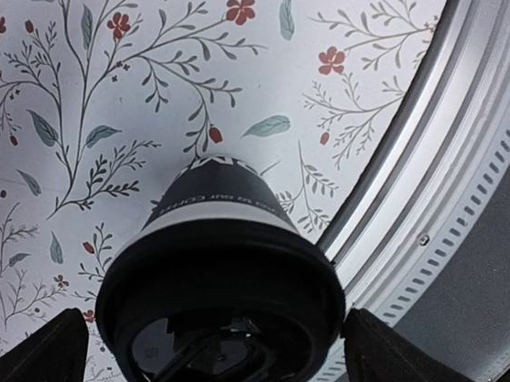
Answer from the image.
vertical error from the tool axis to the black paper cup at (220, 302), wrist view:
up: 2 centimetres
